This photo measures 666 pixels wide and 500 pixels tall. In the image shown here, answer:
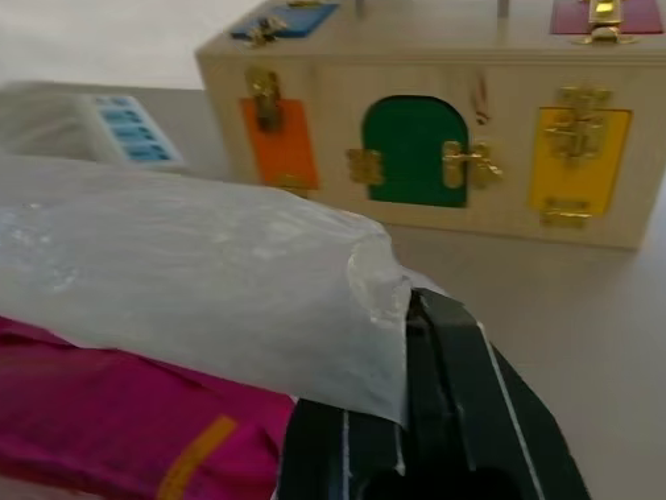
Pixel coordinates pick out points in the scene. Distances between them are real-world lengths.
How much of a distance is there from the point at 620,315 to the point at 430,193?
0.439 ft

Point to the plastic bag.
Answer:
(151, 267)

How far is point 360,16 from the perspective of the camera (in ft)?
1.15

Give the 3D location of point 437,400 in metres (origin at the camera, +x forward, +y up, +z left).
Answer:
(0.062, -0.018, -0.013)

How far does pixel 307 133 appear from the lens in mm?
349

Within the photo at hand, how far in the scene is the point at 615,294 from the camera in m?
0.30

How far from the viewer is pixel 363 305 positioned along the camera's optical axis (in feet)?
0.23

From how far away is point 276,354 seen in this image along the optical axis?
0.07m

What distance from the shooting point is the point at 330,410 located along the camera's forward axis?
61 mm

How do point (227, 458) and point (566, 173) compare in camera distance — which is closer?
point (227, 458)

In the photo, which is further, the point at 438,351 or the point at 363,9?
the point at 363,9

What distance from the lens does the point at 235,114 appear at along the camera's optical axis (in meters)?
0.36

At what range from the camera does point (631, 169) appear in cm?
28.6

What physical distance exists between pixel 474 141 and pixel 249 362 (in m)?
0.27

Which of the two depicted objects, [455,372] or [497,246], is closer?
[455,372]

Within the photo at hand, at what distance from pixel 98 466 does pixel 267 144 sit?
0.23 meters

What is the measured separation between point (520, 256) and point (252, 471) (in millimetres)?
219

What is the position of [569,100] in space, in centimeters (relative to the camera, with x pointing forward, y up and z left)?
(27.6, 8.0, -12.6)
